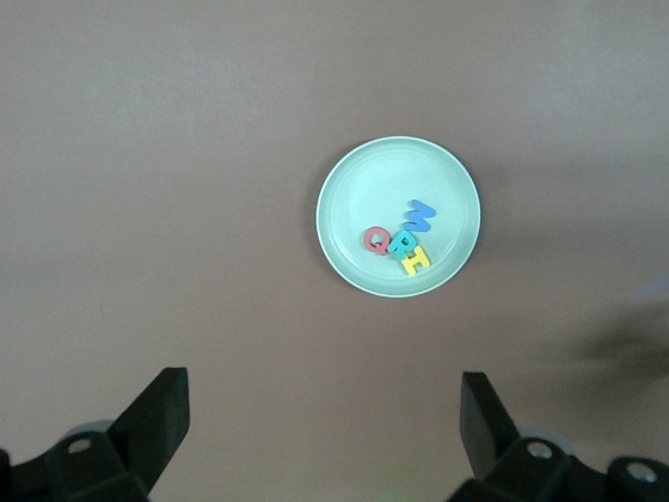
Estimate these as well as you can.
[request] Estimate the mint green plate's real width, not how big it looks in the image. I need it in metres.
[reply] Best guess: 0.198 meters.
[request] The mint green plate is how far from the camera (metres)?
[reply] Roughly 0.577 meters.
